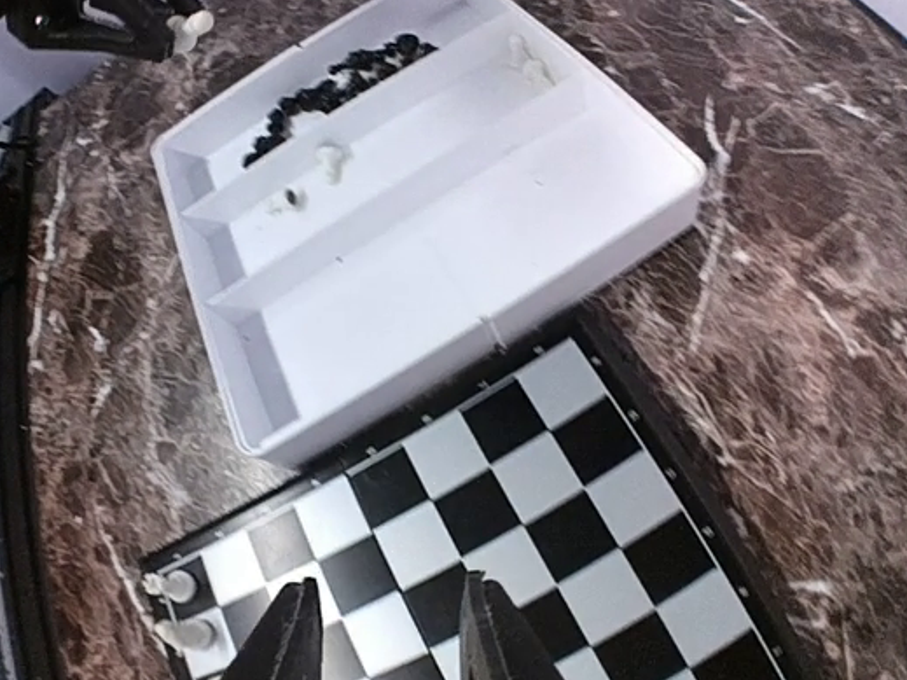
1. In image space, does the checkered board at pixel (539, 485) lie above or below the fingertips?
above
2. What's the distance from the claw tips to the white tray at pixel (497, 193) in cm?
28.2
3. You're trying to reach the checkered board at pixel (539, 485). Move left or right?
right
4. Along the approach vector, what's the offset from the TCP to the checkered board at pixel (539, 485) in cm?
13.3
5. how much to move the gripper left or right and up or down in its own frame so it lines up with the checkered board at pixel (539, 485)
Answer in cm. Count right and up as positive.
[6.6, -9.6]
